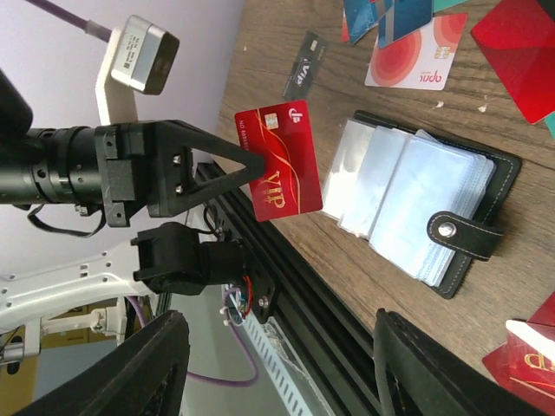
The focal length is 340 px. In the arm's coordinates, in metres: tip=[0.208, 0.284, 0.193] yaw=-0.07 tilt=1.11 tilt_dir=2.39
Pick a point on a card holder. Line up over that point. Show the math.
Card holder: pixel (473, 238)
Where the gripper would land: (552, 296)
Gap right in the image ~ -0.028 m
Gap up in the image ~ 0.032 m
Image right, in the arm's axes = (cos(yaw), sin(yaw)) = (cos(-0.07), sin(-0.07)) = (0.998, -0.070)
Image up, in the arm's axes = (-sin(yaw), cos(yaw)) = (0.070, 0.998)
Move = gap right * image right + gap up * image up = -0.028 * (0.998, -0.070) + 0.032 * (0.070, 0.998) = (-0.026, 0.034) m
New position = tip + move = (0.208, 0.284) + (-0.026, 0.034) = (0.182, 0.318) m
Distance to move = sqrt((-0.026)**2 + 0.034**2) = 0.043 m
Lined up to begin with (within 0.02 m)? 0.043 >= 0.02, so no
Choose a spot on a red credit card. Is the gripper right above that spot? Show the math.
Red credit card: pixel (276, 132)
Where the gripper would land: (552, 296)
Gap right in the image ~ -0.120 m
Gap up in the image ~ 0.114 m
Image right, in the arm's axes = (cos(yaw), sin(yaw)) = (cos(-0.07), sin(-0.07)) = (0.998, -0.070)
Image up, in the arm's axes = (-sin(yaw), cos(yaw)) = (0.070, 0.998)
Move = gap right * image right + gap up * image up = -0.120 * (0.998, -0.070) + 0.114 * (0.070, 0.998) = (-0.112, 0.122) m
New position = tip + move = (0.208, 0.284) + (-0.112, 0.122) = (0.096, 0.406) m
Distance to move = sqrt((-0.112)**2 + 0.122**2) = 0.166 m
Lined up (within 0.02 m)? 0.166 >= 0.02, so no
